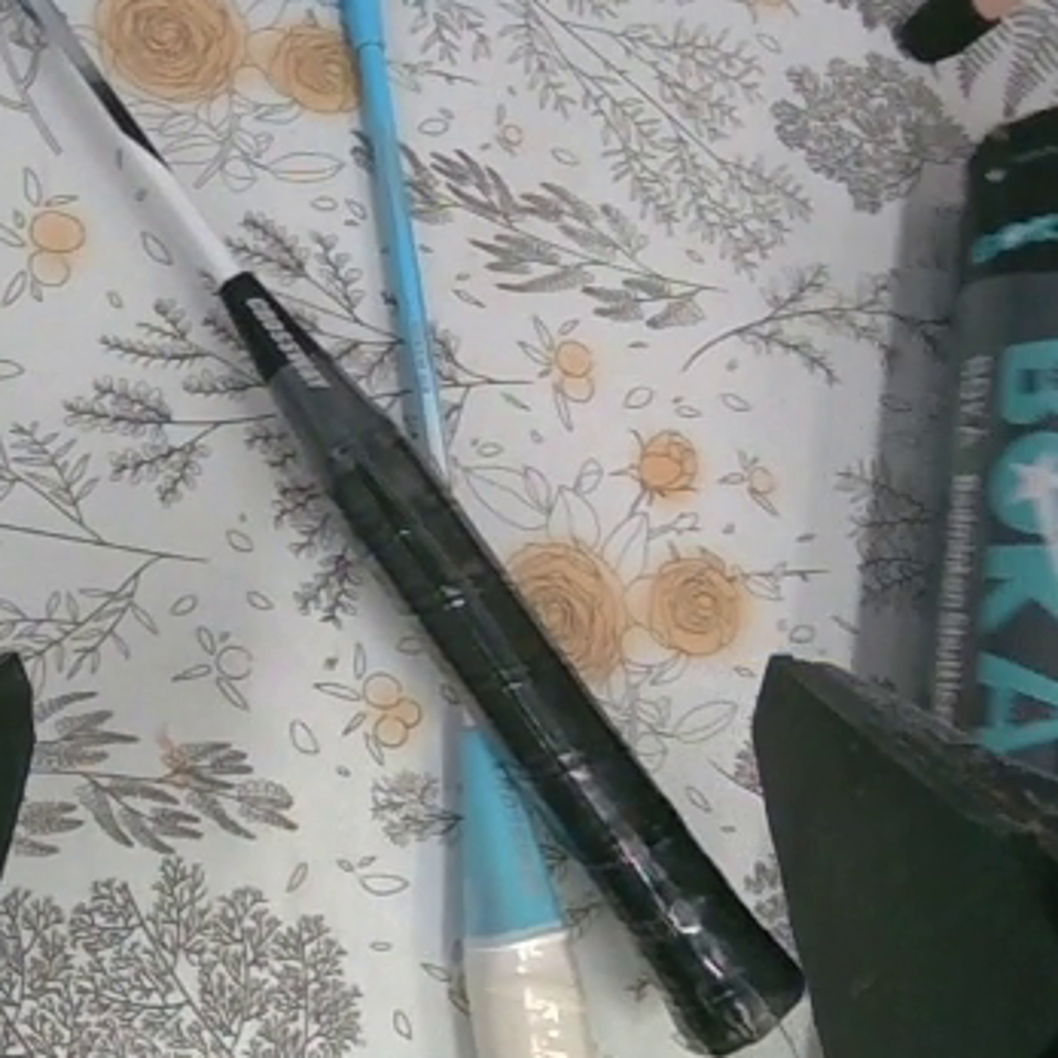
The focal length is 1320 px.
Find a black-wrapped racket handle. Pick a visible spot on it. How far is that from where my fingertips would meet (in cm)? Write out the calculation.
Where the fingertips would meet: at (386, 692), depth ~ 14.9 cm
Black-wrapped racket handle: at (727, 971), depth ~ 28.7 cm
Ahead = object depth - fingertip depth = 28.7 - 14.9 = 13.8 cm
Right of the fingertips ~ 7.3 cm
Down from the fingertips ~ 7.9 cm
Straight-line distance = sqrt(ahead**2 + right**2 + down**2) = sqrt(13.8**2 + 7.3**2 + 7.9**2) = 17.5 cm
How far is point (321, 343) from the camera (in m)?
0.335
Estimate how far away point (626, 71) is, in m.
0.388
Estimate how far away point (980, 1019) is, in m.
0.092
